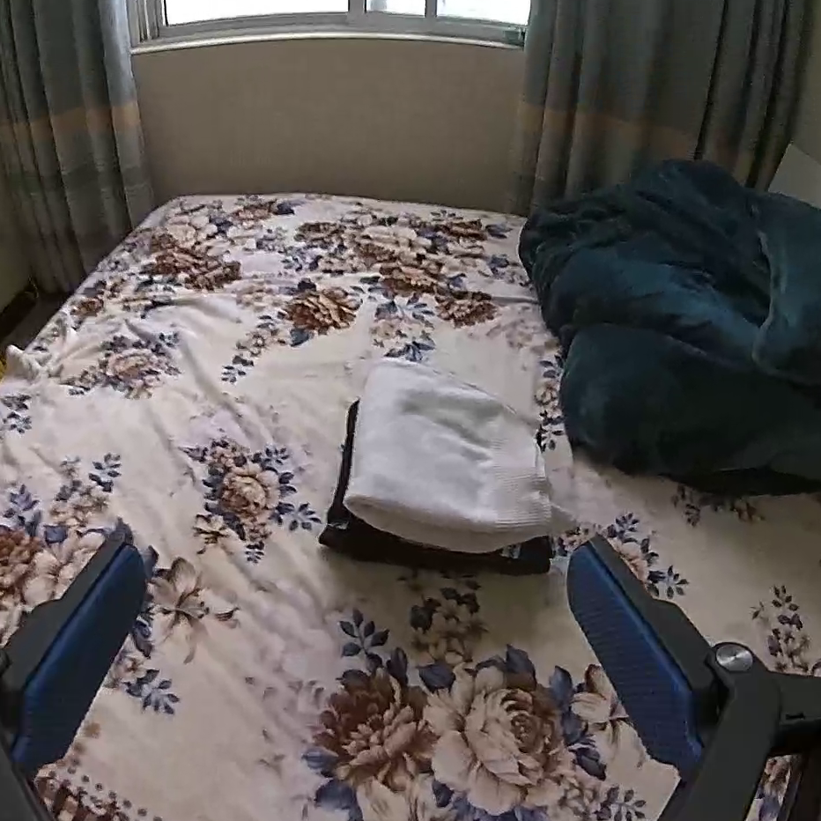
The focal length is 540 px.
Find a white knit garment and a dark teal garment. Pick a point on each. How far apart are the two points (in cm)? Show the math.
White knit garment: pixel (448, 467), depth ≈ 62.6 cm
Dark teal garment: pixel (743, 343), depth ≈ 63.2 cm
Offset in the image plane ≈ 47.5 cm
Depth offset = 63.2 − 62.6 = 0.6 cm
Straight-line distance = √(offset in the image plane² + depth offset²) = √(47.5² + 0.6²) = 47.5 cm
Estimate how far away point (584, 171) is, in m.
1.34
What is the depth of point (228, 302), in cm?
108.9
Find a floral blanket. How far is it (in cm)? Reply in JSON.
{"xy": [312, 742], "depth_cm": 48.7}
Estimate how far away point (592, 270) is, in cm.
90.8
